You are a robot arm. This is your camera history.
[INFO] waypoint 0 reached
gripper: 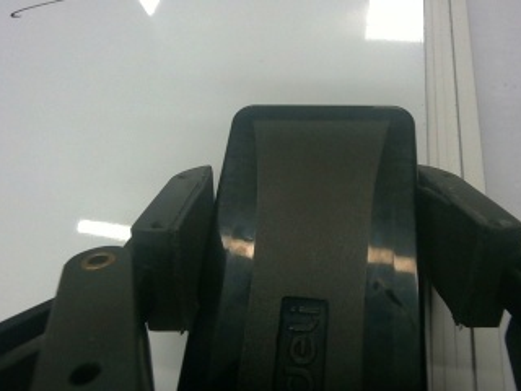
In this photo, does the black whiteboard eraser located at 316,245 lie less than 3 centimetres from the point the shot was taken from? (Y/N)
N

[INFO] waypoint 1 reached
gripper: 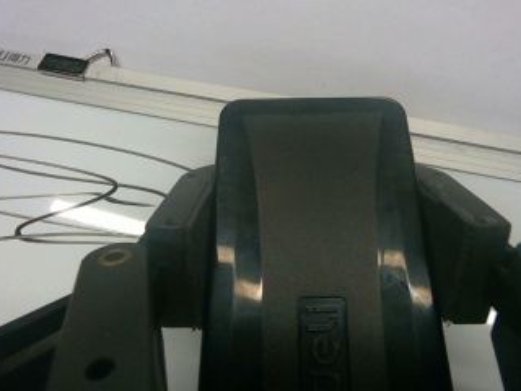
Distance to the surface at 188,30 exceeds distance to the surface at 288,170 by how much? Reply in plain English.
by 7.7 centimetres

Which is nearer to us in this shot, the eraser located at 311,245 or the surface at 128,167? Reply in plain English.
I'd say the eraser located at 311,245.

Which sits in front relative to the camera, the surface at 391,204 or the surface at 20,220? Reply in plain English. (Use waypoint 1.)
The surface at 391,204 is nearer the lens.

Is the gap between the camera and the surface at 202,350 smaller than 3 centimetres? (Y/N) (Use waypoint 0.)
N

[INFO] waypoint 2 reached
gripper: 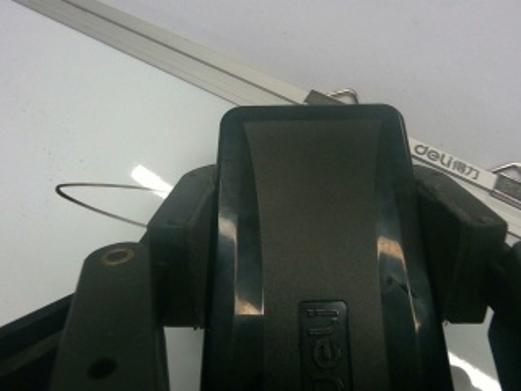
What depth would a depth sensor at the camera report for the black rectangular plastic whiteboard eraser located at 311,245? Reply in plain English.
I'd estimate 7.6 centimetres.

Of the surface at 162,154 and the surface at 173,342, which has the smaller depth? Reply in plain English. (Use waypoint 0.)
Pretty sure it's the surface at 173,342.

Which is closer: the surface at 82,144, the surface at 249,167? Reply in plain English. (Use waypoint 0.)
The surface at 249,167, I think.

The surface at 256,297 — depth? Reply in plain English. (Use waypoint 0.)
It's about 7.3 centimetres away.

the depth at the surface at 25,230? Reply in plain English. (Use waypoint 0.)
Maybe 13.9 centimetres.

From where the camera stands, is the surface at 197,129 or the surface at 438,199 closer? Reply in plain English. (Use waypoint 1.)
It's the surface at 438,199.

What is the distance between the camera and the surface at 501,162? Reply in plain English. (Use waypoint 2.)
12.7 centimetres from the camera.

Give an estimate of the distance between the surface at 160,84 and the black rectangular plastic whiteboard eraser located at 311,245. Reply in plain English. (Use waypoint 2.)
I'd say 9.6 centimetres.

